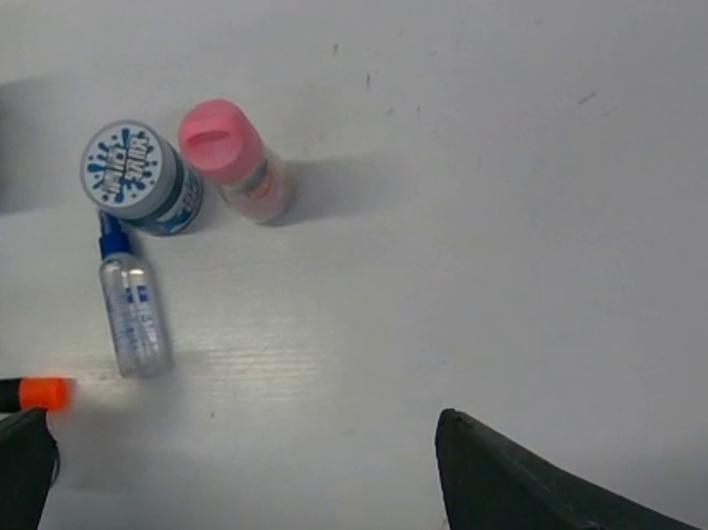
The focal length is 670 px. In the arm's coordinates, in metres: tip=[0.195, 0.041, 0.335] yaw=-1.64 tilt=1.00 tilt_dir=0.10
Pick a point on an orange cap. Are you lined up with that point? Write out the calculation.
Orange cap: pixel (50, 394)
Going straight down, the gripper lands at: (387, 415)
Error right in the picture ≈ -0.251 m
Error up in the picture ≈ 0.015 m
Picture right, in the arm's axes = (cos(yaw), sin(yaw)) = (cos(-1.64), sin(-1.64)) = (-0.069, -0.998)
Picture up, in the arm's axes = (-sin(yaw), cos(yaw)) = (0.998, -0.069)
Move = error right × picture right + error up × picture up = -0.251 × (-0.069, -0.998) + 0.015 × (0.998, -0.069) = (0.032, 0.249) m
New position = tip + move = (0.195, 0.041) + (0.032, 0.249) = (0.227, 0.290) m
Distance to move = √(0.032² + 0.249²) = 0.251 m
Lined up (within 0.02 m)? 0.251 ≥ 0.02, so no
